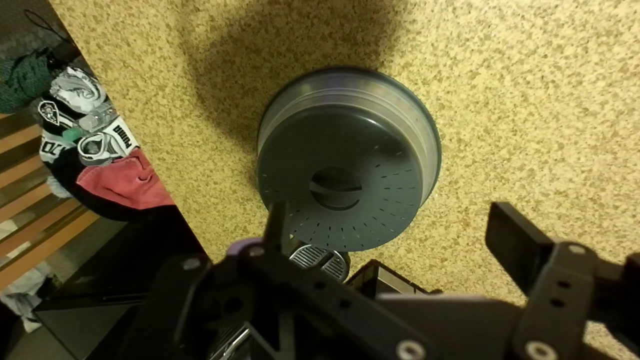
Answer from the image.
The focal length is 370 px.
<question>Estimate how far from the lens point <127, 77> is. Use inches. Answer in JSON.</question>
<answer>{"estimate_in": 21}</answer>
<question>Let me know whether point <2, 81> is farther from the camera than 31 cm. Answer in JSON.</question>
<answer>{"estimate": true}</answer>
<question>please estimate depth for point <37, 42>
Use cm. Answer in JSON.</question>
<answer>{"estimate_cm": 75}</answer>
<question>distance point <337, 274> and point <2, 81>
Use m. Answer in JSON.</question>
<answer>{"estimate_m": 0.78}</answer>
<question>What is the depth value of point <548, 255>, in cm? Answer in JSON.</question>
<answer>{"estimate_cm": 13}</answer>
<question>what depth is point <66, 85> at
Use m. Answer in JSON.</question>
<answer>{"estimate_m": 0.72}</answer>
